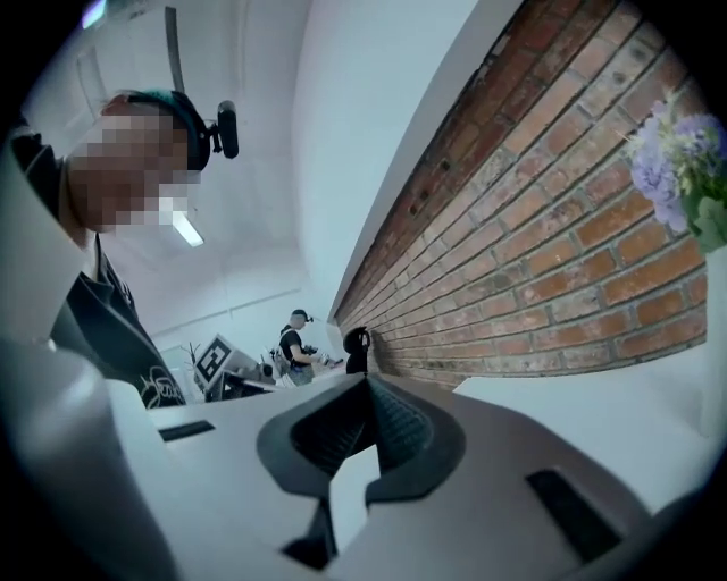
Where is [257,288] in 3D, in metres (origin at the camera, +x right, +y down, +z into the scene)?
(-1.863, -0.035, 2.669)

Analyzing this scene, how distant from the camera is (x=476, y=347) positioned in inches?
19.29

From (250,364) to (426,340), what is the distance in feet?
2.28

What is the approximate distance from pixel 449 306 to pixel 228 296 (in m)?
3.23

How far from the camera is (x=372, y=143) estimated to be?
17.09 inches

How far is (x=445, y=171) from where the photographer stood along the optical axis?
0.41 meters

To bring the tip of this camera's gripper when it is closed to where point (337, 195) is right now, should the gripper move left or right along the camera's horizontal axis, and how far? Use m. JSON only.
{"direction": "left", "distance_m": 0.131}

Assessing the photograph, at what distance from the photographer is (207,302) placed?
7.577 feet

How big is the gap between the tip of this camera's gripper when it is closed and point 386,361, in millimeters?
1238

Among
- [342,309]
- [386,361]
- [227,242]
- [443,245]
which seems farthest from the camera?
[227,242]

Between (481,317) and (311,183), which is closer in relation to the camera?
(481,317)

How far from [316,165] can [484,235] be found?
1.10 m

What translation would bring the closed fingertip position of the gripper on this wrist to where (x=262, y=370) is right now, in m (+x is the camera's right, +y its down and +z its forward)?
(-0.149, 0.069, 0.119)

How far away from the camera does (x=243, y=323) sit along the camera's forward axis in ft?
7.94

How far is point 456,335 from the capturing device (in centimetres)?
56.4

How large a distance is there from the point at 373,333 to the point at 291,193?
7.524 ft

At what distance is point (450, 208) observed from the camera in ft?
1.47

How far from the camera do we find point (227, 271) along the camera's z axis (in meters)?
2.58

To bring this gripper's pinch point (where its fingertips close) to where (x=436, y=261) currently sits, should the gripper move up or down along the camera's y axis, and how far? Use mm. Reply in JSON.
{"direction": "up", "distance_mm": 154}

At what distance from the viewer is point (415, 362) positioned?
872mm

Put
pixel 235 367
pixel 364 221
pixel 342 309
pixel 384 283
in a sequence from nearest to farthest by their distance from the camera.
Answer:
pixel 235 367 → pixel 364 221 → pixel 384 283 → pixel 342 309

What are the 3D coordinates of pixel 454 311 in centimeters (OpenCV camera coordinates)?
(30.6, 7.1, 54.6)

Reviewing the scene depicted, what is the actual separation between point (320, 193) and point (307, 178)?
16.57 inches

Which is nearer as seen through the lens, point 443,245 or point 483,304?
point 483,304

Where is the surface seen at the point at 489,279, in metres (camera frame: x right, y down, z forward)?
(0.334, -0.030, 0.405)

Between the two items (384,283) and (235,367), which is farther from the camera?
(384,283)

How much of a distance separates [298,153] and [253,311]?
237.8 centimetres
